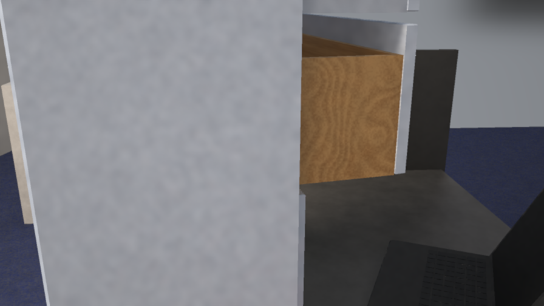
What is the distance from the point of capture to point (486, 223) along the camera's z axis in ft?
3.91

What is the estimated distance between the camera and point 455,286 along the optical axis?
908 millimetres

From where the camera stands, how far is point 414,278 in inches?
36.75

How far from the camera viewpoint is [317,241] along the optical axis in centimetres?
110.2

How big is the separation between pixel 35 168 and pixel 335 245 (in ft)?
2.56

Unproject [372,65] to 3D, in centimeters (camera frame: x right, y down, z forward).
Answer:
(9.8, -8.5, 48.0)

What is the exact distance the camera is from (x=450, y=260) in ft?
3.27

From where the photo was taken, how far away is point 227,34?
0.42m

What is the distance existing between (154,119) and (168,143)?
0.97 inches

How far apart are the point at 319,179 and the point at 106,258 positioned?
0.22 m

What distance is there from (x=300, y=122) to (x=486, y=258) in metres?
0.72

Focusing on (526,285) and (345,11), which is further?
(526,285)

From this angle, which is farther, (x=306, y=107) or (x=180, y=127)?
(x=306, y=107)

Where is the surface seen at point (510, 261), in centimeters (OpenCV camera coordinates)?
(43.2, 19.6, 88.6)

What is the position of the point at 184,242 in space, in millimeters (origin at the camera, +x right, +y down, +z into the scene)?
(-83, 85, 465)

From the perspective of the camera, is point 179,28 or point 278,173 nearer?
point 179,28

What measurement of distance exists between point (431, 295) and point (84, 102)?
714 millimetres

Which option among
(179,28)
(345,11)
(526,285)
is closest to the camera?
(179,28)

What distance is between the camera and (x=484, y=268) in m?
0.97

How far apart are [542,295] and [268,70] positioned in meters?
0.55

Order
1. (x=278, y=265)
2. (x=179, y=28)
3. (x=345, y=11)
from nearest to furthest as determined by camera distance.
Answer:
(x=179, y=28) → (x=345, y=11) → (x=278, y=265)

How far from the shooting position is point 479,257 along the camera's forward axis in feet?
3.32

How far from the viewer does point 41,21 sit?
14.91 inches
